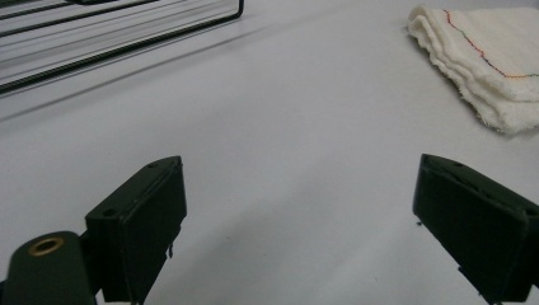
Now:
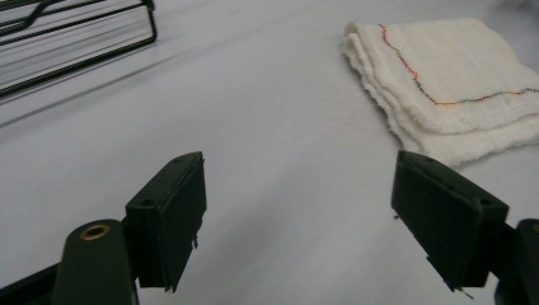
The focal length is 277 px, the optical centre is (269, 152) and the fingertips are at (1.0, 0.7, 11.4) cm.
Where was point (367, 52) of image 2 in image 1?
[436, 32]
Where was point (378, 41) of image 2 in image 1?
[444, 23]
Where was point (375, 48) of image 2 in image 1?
[443, 28]
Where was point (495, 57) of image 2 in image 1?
out of view
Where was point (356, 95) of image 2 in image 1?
[425, 70]
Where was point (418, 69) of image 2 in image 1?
[484, 48]
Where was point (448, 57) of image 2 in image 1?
[511, 39]
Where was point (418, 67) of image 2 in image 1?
[484, 47]
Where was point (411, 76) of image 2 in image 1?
[478, 54]
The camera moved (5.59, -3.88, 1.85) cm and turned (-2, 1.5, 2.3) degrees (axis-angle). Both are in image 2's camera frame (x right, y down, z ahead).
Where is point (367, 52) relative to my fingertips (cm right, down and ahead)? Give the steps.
Match in image 1: (436, 32)
Lens distortion: small
Corrected for the turn = (436, 32) rotated by (2, -1.5, -2.3) degrees = (424, 16)
Parallax in x = 424 - 367 = 57 px
Pixels from centre = 424 - 269 = 155 px
Depth = (focal length * move right - pixels from centre * move ahead) / parallax = (277 * 5.59 - 155 * 1.85) / 57 = (1548.43 - 286.75) / 57 = 1261.68 / 57 = 22.1 cm
Right of the camera = (x - centre x) * depth / focal length = (367 - 269) * 22.1 / 277 = 7.8 cm
Down from the camera = (y - centre y) * depth / focal length = (52 - 152) * 22.1 / 277 = -8.0 cm
Offset = (right, down, depth) - fingertips = (7.8, -8.0, 22.1) - (1.0, 0.7, 11.4) = (6.8, -8.7, 10.7) cm
Would closing now pinch that exact spot? no
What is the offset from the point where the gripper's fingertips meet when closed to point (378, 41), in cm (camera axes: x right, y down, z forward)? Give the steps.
Match in image 1: (444, 23)
Lens distortion: small
Corrected for the turn = (444, 23) rotated by (2, -1.5, -2.3) degrees = (431, 6)
Parallax in x = 431 - 378 = 53 px
Pixels from centre = 431 - 269 = 162 px
Depth = (focal length * move right - pixels from centre * move ahead) / parallax = (277 * 5.59 - 162 * 1.85) / 53 = (1548.43 - 299.7) / 53 = 1248.73 / 53 = 23.6 cm
Right of the camera = (x - centre x) * depth / focal length = (378 - 269) * 23.6 / 277 = 9.3 cm
Down from the camera = (y - centre y) * depth / focal length = (41 - 152) * 23.6 / 277 = -9.5 cm
Offset = (right, down, depth) - fingertips = (9.3, -9.5, 23.6) - (1.0, 0.7, 11.4) = (8.3, -10.2, 12.2) cm
Would closing now pinch that exact spot? no
